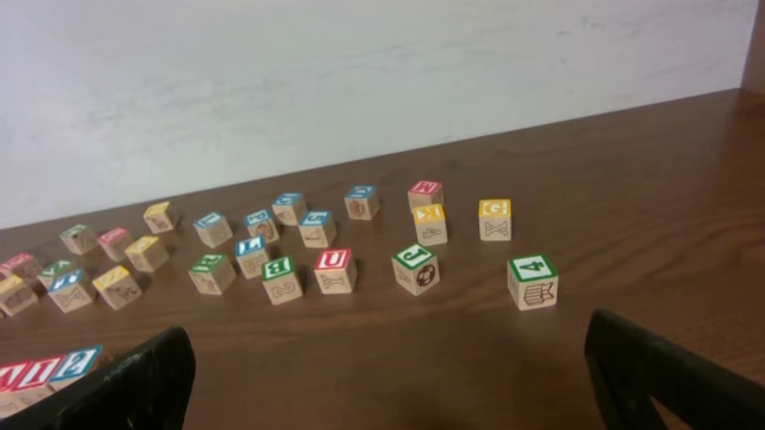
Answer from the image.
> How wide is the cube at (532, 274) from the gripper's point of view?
3.8cm
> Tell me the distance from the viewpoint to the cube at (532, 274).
29.8cm
